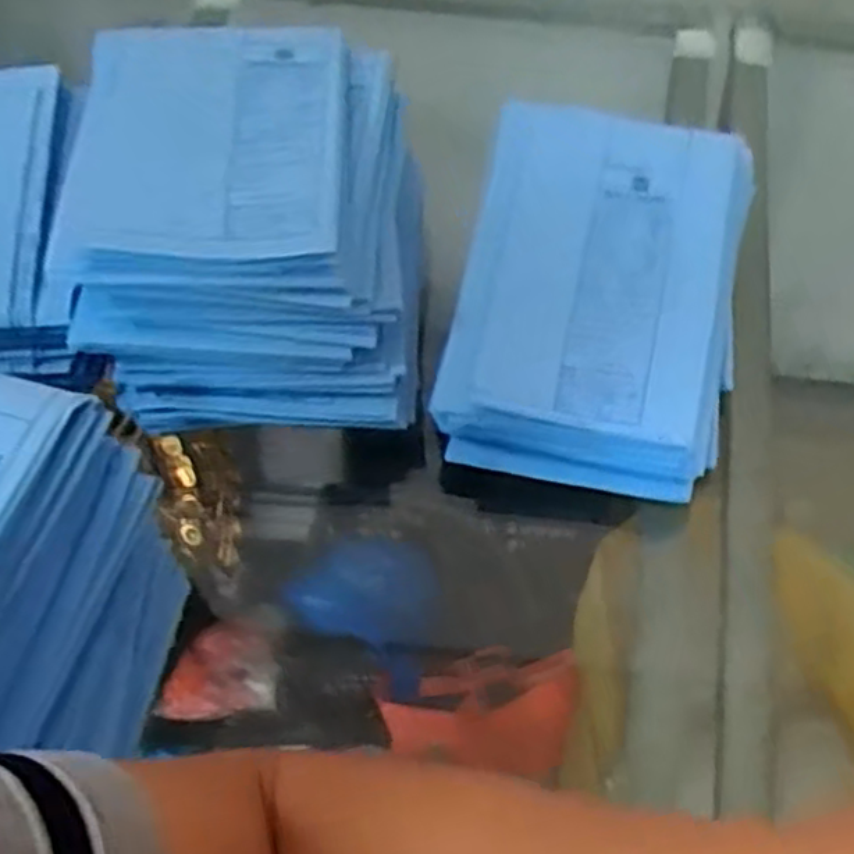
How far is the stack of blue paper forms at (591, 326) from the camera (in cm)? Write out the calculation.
Edges: (627, 118), (563, 485)
True size ≈ 30.7 cm
Size in the image = √((627 − 563)² + (485 − 118)²) = 373 px
Focal length ≈ 930 px
Depth = focal length × true size / size in the image = 930 × 30.7 / 373 = 76.5 cm
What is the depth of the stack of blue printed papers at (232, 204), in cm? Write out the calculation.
Edges: (232, 27), (232, 426)
True size ≈ 33.3 cm
Size in the image = 426 − 27 = 399 px
Depth = focal length × true size / size in the image = 930 × 33.3 / 399 = 77.6 cm
